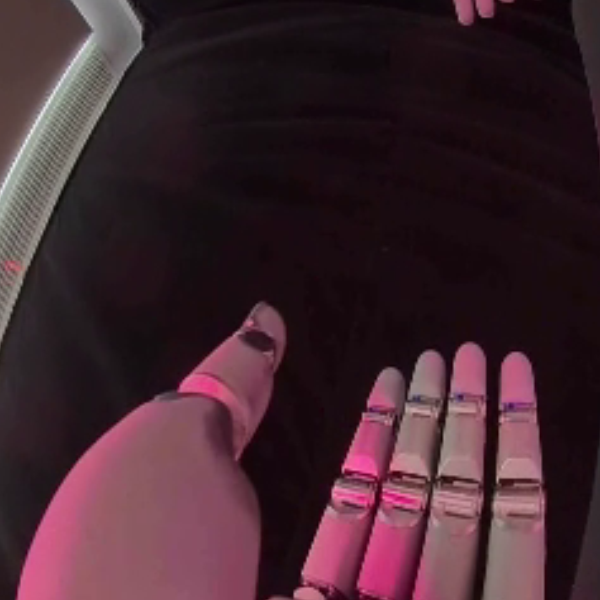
<question>I need to know if the surface at (160, 211) is closer than 200 centimetres to the camera.
A: No B: Yes</question>
<answer>B</answer>
<question>What is the distance between the camera and the surface at (3, 213)?
A: 207 centimetres B: 118 centimetres</question>
<answer>B</answer>
<question>Does the gap between the lens and the surface at (310, 97) exceed 60 centimetres?
A: Yes B: No</question>
<answer>A</answer>
<question>How far would I have to move to get from the surface at (340, 211) to the surface at (3, 213) in a straight line?
A: 31 centimetres B: 86 centimetres C: 145 centimetres D: 52 centimetres</question>
<answer>C</answer>
